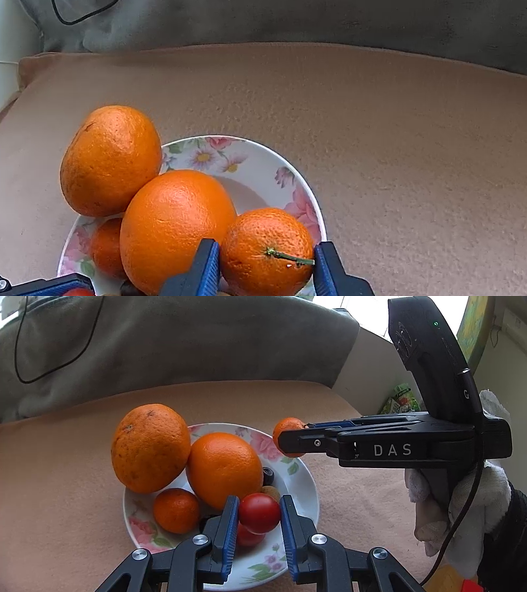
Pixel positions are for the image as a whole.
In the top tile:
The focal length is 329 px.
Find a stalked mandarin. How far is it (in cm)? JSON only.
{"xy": [261, 262], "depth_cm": 10.9}
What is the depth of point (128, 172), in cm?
17.1
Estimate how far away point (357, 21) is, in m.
0.245
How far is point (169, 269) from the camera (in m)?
0.144
